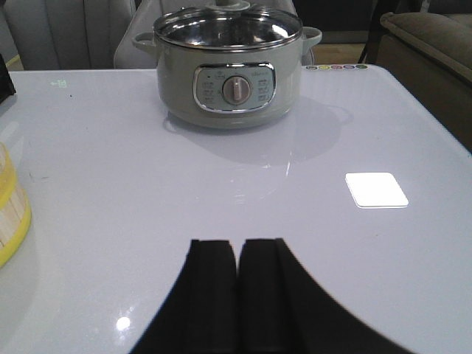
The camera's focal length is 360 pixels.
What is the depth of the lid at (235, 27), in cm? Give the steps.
True size ≈ 23.2 cm
Opposite edges: (154, 32), (302, 24)
Size in pixels = √((302 - 154)² + (32 - 24)²) = 148 px
Distance from the camera = focal length · true size / size in pixels = 360 · 23.2 / 148 = 56.4 cm
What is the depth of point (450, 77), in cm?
117.0
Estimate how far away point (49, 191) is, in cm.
47.8
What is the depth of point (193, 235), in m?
0.407
